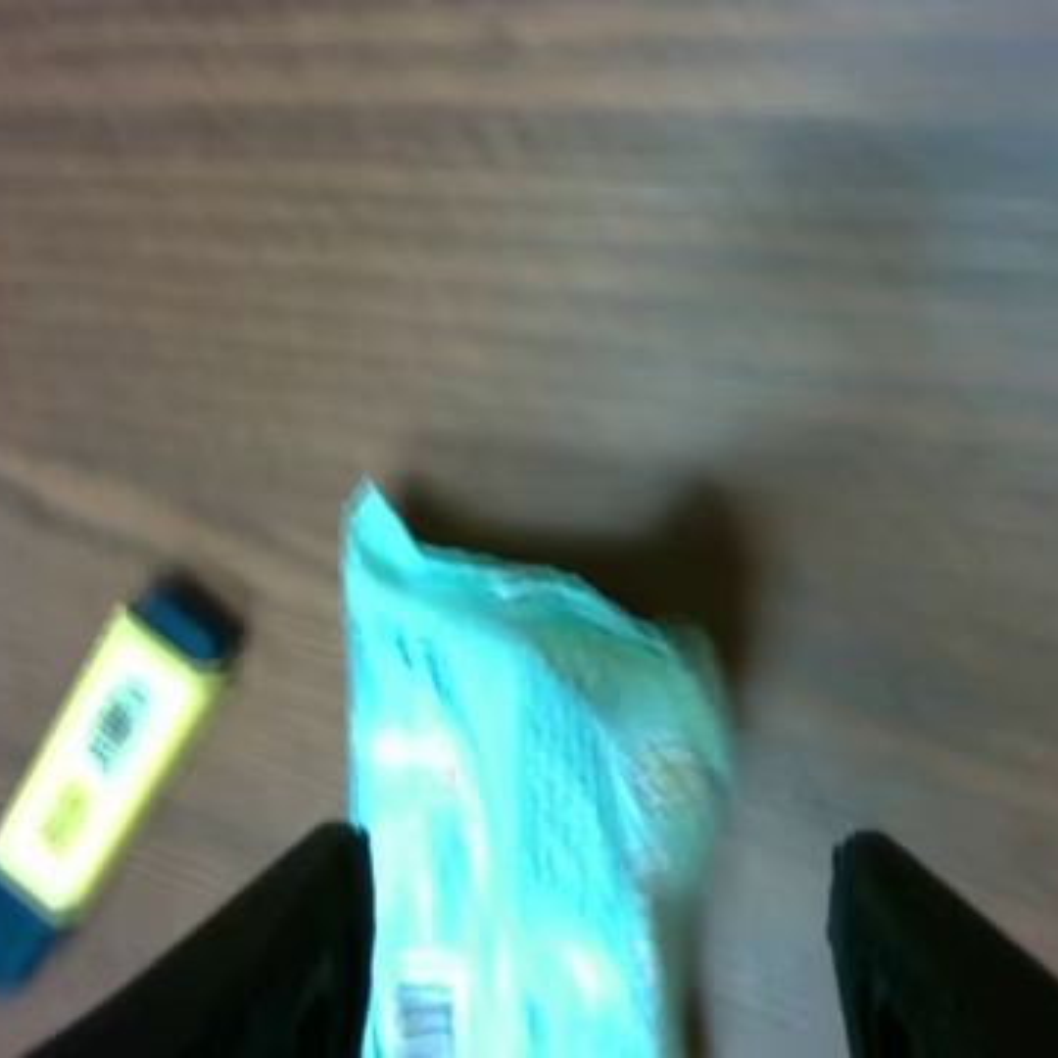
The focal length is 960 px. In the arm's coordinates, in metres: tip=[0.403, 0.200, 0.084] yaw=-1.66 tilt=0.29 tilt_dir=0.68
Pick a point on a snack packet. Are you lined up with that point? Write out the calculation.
Snack packet: pixel (539, 703)
Spot straight below the gripper: (695, 650)
Offset right in the picture ≈ -0.024 m
Offset up in the picture ≈ -0.008 m
Picture right, in the arm's axes = (cos(yaw), sin(yaw)) = (cos(-1.66), sin(-1.66)) = (-0.089, -0.996)
Picture up, in the arm's axes = (-sin(yaw), cos(yaw)) = (0.996, -0.089)
Move = offset right × picture right + offset up × picture up = -0.024 × (-0.089, -0.996) + (-0.008) × (0.996, -0.089) = (-0.006, 0.025) m
New position = tip + move = (0.403, 0.200) + (-0.006, 0.025) = (0.397, 0.225) m
Distance to move = √((-0.006)² + 0.025²) = 0.026 m
Lined up (within 0.02 m)? 0.026 ≥ 0.02, so no
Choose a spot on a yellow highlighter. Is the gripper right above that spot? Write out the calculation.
Yellow highlighter: pixel (166, 650)
Spot straight below the gripper: (695, 650)
Offset right in the picture ≈ -0.113 m
Offset up in the picture ≈ -0.015 m
Picture right, in the arm's axes = (cos(yaw), sin(yaw)) = (cos(-1.66), sin(-1.66)) = (-0.089, -0.996)
Picture up, in the arm's axes = (-sin(yaw), cos(yaw)) = (0.996, -0.089)
Move = offset right × picture right + offset up × picture up = -0.113 × (-0.089, -0.996) + (-0.015) × (0.996, -0.089) = (-0.005, 0.114) m
New position = tip + move = (0.403, 0.200) + (-0.005, 0.114) = (0.398, 0.314) m
Distance to move = √((-0.005)² + 0.114²) = 0.114 m
Lined up (within 0.02 m)? 0.114 ≥ 0.02, so no
